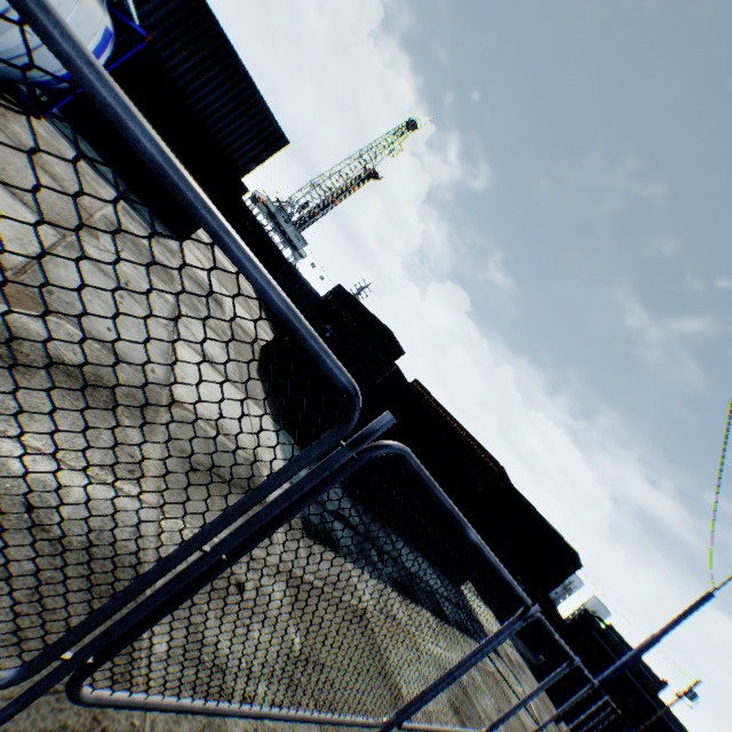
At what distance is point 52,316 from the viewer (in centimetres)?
387

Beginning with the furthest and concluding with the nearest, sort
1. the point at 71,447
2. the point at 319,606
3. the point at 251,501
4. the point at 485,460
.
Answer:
the point at 485,460, the point at 319,606, the point at 71,447, the point at 251,501

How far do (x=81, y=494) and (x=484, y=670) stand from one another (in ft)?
37.1

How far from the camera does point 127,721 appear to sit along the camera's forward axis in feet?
6.73

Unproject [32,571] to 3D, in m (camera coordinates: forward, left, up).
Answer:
(2.14, 1.95, -1.20)

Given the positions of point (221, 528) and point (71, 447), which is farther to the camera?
point (71, 447)

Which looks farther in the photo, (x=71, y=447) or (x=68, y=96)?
(x=68, y=96)

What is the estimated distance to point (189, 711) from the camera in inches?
87.4

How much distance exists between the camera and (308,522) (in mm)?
6133

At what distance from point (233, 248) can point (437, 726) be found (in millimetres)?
6456

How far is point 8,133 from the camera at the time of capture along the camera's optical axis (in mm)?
6070

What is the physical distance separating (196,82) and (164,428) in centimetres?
1621

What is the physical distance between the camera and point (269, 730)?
2.81m

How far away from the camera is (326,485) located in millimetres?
1733

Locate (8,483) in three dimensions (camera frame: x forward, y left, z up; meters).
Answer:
(2.35, 2.29, -0.75)

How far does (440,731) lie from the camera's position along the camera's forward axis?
16.2 feet

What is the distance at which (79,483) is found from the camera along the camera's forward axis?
280cm

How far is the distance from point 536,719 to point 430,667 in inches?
316

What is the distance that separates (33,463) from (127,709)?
5.53 ft

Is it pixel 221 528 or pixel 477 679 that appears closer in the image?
pixel 221 528

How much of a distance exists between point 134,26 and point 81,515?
9.70 m

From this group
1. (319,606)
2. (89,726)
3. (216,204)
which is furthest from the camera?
(216,204)

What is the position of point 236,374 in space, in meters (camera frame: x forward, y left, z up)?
(8.12, 2.88, -0.19)
